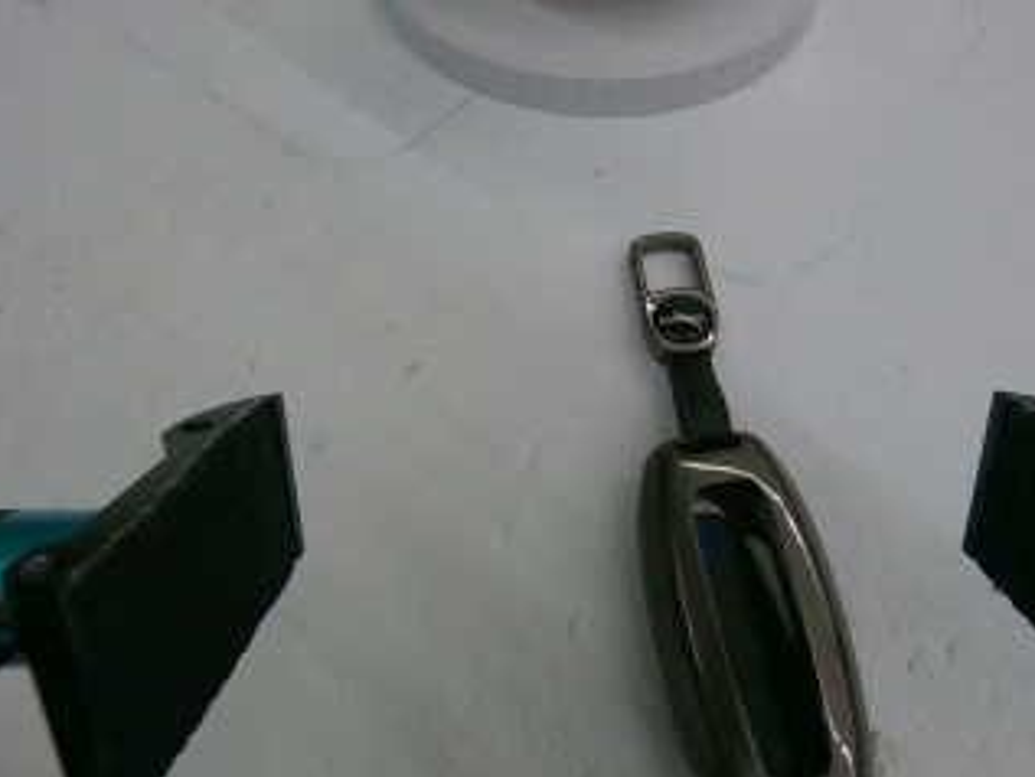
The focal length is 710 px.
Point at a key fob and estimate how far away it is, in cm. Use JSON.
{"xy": [742, 572], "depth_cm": 15.9}
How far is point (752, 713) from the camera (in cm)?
14.8
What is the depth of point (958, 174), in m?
0.231
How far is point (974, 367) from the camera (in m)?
0.198
